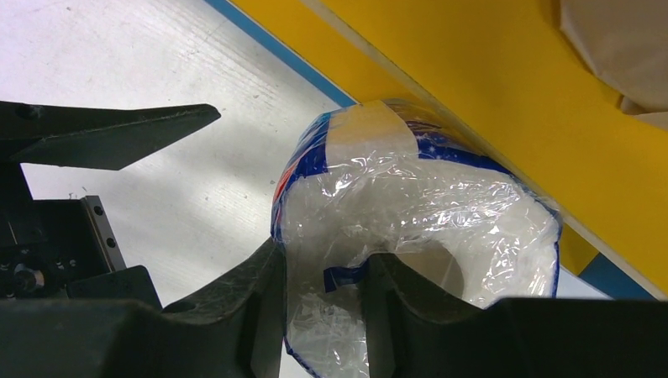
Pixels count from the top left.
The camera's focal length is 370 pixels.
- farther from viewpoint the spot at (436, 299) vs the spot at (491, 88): the spot at (491, 88)
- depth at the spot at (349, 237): 4.4 in
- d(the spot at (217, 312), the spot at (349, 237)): 2.1 in
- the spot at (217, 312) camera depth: 2.6 in
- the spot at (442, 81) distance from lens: 3.8 in
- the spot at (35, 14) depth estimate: 12.7 in
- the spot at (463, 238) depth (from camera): 4.5 in
